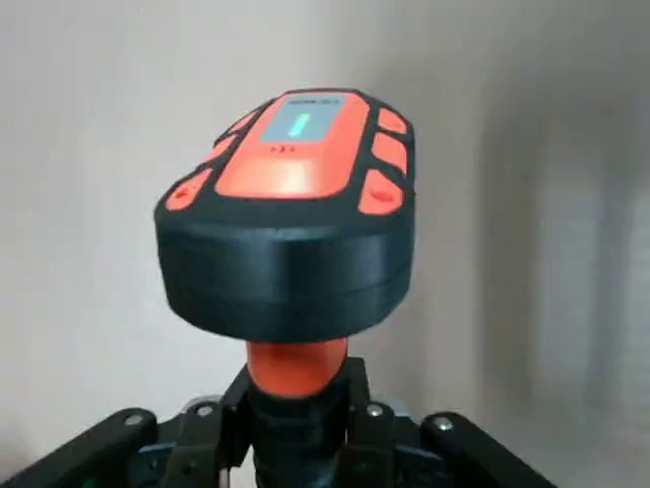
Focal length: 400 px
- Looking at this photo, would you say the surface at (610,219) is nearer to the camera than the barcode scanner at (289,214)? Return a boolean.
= False
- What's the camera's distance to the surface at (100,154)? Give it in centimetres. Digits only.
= 32.1
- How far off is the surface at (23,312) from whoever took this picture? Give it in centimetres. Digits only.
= 34.9
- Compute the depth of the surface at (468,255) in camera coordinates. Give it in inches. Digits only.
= 13.1
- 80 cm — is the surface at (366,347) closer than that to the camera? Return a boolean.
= True
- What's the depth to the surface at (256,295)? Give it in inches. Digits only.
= 3.2
